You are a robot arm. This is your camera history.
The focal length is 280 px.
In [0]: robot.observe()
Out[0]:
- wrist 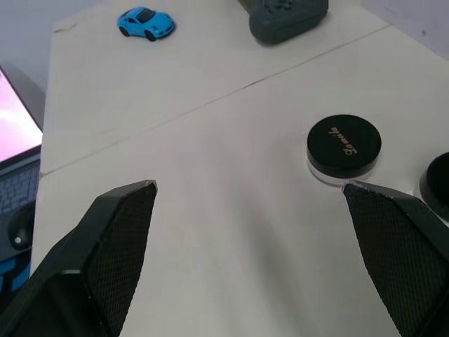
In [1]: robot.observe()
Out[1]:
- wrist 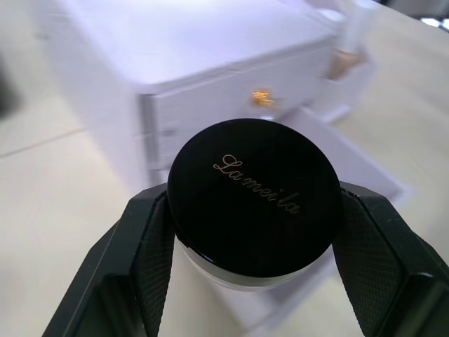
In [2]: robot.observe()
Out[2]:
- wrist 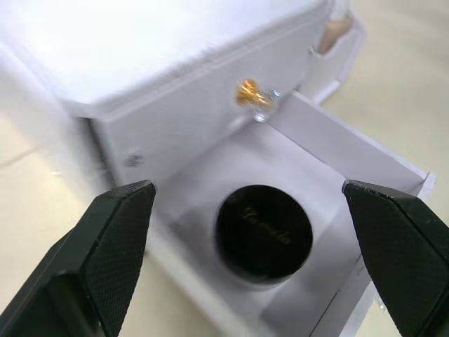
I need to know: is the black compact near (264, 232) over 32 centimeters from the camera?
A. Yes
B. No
B. No
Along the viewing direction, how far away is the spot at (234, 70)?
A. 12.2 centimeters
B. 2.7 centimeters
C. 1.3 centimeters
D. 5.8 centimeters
A. 12.2 centimeters
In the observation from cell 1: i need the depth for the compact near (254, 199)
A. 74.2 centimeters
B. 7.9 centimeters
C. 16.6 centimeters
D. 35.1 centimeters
B. 7.9 centimeters
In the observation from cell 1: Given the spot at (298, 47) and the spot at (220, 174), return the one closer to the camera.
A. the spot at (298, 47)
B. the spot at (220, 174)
B. the spot at (220, 174)
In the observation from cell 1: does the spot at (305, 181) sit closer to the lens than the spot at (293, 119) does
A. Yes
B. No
A. Yes
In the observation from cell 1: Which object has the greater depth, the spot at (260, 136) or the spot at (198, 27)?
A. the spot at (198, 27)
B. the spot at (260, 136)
A. the spot at (198, 27)
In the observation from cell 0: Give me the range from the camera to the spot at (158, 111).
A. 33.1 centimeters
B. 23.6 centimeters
A. 33.1 centimeters
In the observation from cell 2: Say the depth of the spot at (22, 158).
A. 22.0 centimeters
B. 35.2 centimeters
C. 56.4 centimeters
A. 22.0 centimeters
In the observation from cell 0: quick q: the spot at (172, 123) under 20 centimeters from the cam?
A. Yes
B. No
B. No
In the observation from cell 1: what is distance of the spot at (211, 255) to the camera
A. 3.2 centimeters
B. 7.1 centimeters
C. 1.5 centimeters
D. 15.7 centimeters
B. 7.1 centimeters
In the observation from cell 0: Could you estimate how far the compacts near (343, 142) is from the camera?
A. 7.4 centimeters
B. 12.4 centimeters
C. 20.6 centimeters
C. 20.6 centimeters
